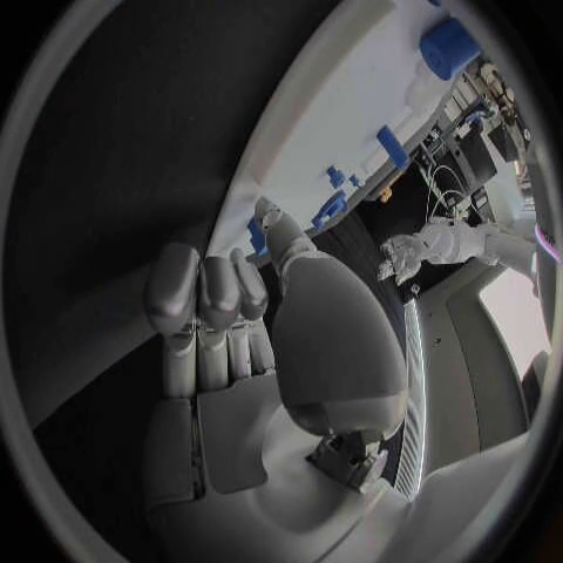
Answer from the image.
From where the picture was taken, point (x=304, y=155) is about 84 millimetres away.
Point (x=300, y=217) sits 236 millimetres from the camera.
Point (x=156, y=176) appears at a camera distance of 54 millimetres.
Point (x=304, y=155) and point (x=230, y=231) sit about 79 millimetres from each other.
